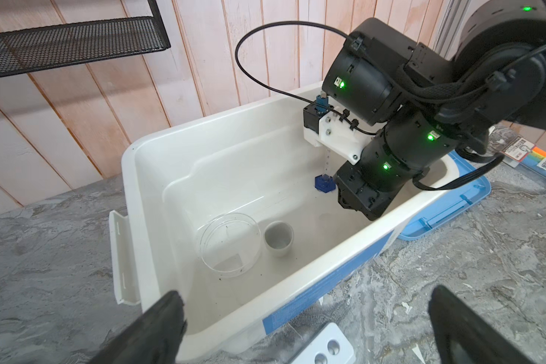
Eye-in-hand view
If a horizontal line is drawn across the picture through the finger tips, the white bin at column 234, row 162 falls above it.
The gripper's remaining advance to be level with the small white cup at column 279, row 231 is 231 millimetres.
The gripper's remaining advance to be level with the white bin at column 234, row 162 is 277 millimetres.
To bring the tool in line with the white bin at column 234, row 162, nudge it left.
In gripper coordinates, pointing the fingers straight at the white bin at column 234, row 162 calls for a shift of 103 millimetres to the left and 86 millimetres down.
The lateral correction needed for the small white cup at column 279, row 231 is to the left.
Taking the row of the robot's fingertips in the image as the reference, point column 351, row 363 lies below it.
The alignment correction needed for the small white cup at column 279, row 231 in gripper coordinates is 36 millimetres to the left and 173 millimetres down.
